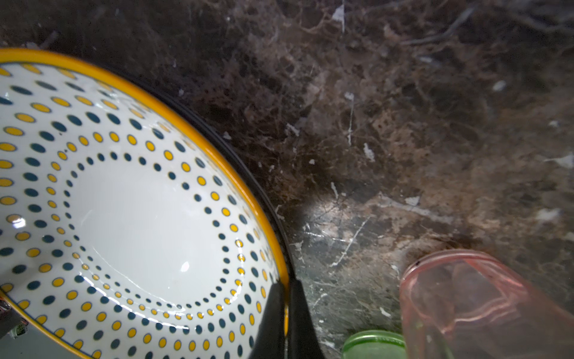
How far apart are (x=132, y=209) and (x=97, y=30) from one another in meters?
0.098

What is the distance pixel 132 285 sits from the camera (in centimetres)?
15.6

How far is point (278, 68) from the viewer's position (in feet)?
0.326

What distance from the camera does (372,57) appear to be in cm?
9.0

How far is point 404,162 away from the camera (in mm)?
104

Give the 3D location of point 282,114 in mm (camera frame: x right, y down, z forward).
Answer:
(-2, -32, 107)

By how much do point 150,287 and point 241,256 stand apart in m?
0.087

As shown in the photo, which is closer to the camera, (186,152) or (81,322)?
(186,152)

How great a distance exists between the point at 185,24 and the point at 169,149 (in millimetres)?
60

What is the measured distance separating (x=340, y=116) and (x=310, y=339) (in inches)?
3.46

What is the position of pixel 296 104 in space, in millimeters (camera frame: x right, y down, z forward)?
(5, -35, 104)

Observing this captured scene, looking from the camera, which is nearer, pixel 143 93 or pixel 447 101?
pixel 143 93

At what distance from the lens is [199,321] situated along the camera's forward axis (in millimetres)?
155

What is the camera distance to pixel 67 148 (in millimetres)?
117

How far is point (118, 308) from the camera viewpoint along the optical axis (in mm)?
160

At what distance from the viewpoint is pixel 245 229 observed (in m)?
0.121

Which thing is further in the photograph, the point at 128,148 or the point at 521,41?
the point at 128,148

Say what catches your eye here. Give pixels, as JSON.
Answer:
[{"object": "pink cup", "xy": [481, 304]}]
